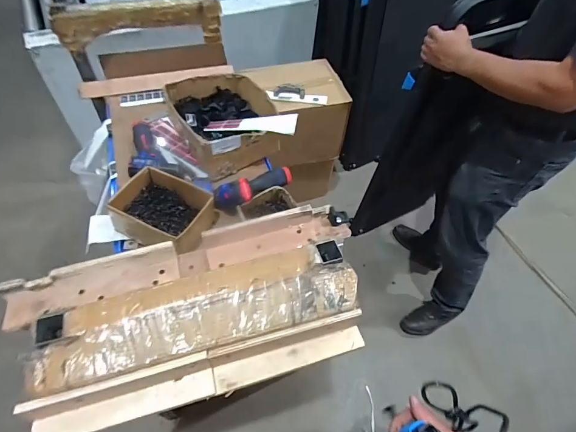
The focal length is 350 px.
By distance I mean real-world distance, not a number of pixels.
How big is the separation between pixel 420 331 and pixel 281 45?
1.418 metres

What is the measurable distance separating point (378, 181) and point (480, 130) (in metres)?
0.429

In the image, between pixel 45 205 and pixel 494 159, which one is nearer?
pixel 494 159

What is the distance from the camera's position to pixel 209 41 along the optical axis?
1.199 m

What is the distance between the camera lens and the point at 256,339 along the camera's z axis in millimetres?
538

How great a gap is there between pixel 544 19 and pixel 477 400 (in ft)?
4.315

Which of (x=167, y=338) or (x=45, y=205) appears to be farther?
(x=45, y=205)

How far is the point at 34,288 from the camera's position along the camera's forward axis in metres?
0.533

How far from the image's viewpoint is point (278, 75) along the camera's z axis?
52.44 inches

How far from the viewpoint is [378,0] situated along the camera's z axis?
1.305 metres

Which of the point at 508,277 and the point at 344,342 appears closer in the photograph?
the point at 344,342

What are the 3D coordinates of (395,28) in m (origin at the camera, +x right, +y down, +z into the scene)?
(0.434, -0.752, 1.412)

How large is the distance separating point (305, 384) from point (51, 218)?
1.403 m

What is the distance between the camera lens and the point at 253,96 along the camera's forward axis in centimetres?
107.9

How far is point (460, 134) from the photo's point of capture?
3.417ft

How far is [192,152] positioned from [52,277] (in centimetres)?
56.9

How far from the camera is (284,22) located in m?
1.606

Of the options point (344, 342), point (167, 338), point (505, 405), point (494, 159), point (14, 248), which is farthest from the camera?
point (14, 248)

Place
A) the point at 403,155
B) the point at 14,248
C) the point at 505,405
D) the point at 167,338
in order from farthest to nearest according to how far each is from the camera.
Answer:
1. the point at 14,248
2. the point at 505,405
3. the point at 403,155
4. the point at 167,338

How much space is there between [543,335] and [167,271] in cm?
148.7

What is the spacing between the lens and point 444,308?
1.314 m

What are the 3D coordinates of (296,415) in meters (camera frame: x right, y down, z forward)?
(0.030, 0.660, 1.168)

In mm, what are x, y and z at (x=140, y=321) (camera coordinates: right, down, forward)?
(-216, 154, 515)
